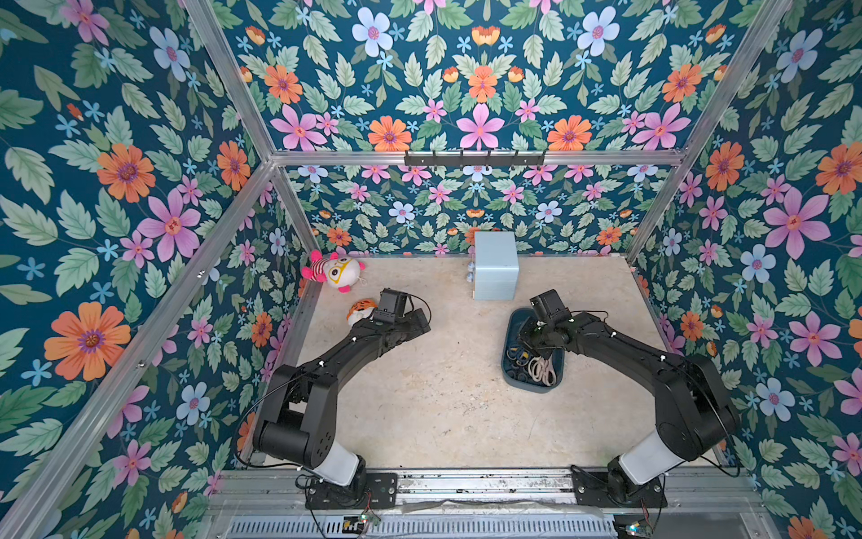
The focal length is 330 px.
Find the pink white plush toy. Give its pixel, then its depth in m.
(342, 273), 1.088 m
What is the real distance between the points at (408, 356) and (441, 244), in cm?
45.2
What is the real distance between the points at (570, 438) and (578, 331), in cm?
35.9
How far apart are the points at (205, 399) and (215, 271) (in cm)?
29.6
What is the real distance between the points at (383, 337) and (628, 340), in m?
0.45
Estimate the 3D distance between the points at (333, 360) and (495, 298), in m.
0.66
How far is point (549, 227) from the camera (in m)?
1.18
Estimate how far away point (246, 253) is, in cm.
88.8
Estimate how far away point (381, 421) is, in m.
0.86
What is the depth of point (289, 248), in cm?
110.7
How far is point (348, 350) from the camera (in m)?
0.56
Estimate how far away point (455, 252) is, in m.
1.26
